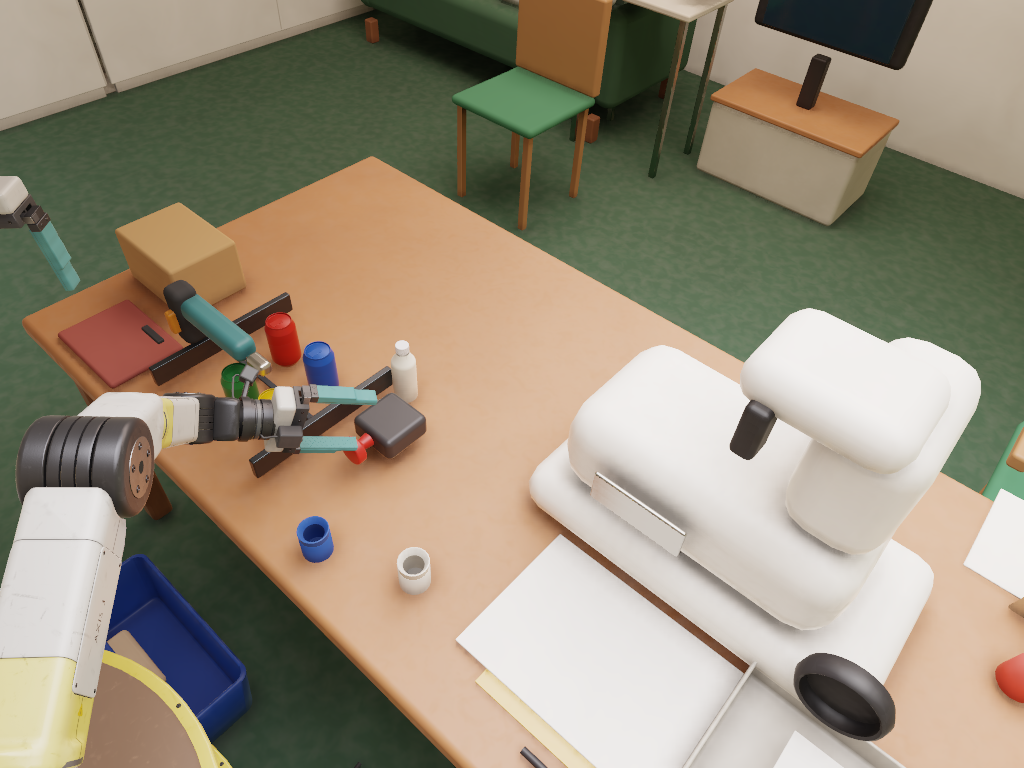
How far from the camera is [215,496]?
1.29 meters

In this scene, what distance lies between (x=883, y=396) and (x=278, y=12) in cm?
443.2

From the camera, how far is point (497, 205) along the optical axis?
328.6cm

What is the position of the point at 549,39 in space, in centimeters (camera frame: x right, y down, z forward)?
(15.3, -140.8, 300.2)

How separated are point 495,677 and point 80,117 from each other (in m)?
3.74

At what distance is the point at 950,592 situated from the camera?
1234 millimetres

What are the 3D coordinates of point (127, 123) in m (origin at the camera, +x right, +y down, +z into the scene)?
(-1.892, -1.282, 3.615)

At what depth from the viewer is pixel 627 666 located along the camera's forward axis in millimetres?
1113

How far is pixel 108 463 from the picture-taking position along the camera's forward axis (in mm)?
703

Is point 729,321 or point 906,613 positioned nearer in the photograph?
point 906,613

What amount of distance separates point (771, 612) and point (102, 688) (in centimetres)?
89.0

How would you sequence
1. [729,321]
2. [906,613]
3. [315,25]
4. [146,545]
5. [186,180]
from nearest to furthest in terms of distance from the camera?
1. [906,613]
2. [146,545]
3. [729,321]
4. [186,180]
5. [315,25]

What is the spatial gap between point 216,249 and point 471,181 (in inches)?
79.16

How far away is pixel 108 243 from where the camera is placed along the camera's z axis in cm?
295.5

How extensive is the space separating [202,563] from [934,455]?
1.82 meters

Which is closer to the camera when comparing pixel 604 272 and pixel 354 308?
pixel 354 308

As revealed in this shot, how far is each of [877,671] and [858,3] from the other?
2.75m

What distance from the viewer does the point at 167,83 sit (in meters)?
3.92

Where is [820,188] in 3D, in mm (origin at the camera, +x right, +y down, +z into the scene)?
(1350, -856, 3216)

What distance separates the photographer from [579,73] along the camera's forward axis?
9.818 ft

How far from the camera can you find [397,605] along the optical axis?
1168mm

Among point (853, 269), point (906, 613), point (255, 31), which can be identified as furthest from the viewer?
point (255, 31)

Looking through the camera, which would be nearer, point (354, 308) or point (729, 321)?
point (354, 308)
